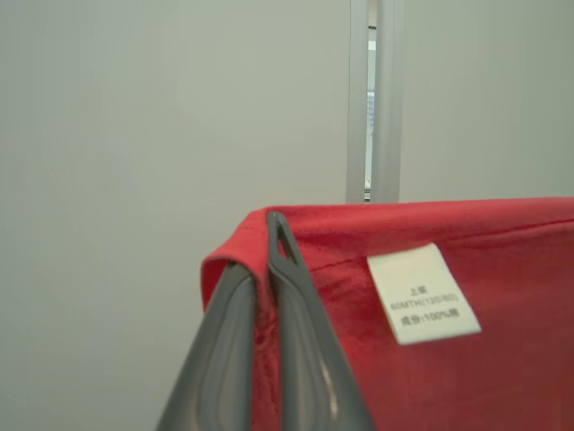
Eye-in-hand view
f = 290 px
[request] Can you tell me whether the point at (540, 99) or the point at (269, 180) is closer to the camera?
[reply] The point at (269, 180)
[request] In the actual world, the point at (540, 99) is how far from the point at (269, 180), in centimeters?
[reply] Approximately 46.4 cm
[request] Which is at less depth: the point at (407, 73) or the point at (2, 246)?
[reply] The point at (2, 246)
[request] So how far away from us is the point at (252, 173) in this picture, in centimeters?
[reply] Approximately 37.8 cm
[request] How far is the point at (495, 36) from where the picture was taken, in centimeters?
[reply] Approximately 45.6 cm
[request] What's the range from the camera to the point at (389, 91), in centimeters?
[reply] Approximately 42.5 cm
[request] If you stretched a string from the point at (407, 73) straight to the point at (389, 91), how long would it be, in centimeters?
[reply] Approximately 3.7 cm
